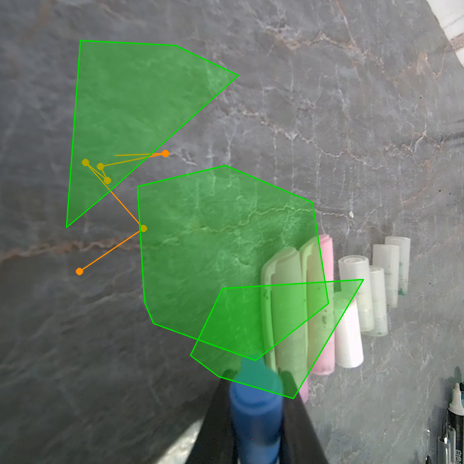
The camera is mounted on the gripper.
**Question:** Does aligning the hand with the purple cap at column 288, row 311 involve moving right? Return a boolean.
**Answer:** True

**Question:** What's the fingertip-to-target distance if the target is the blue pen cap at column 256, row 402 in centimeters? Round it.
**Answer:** 3

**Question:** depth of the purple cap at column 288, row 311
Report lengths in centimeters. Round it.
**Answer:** 11

